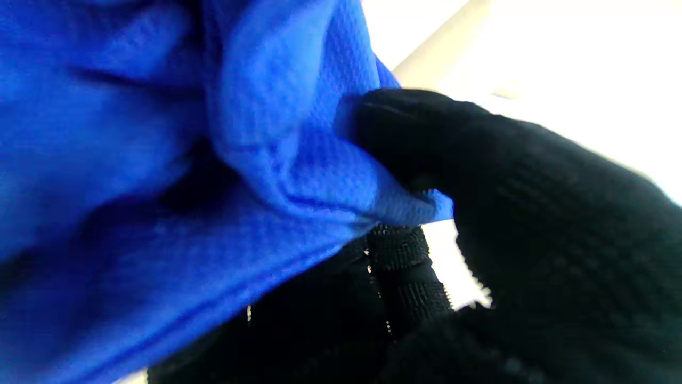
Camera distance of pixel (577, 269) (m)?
0.050 metres

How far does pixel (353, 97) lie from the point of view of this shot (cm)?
8.6 centimetres

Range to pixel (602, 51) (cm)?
40.8 centimetres

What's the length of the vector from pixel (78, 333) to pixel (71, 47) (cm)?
6.4 centimetres

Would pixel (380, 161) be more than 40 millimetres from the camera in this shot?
yes

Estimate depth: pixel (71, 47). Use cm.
6.5 centimetres

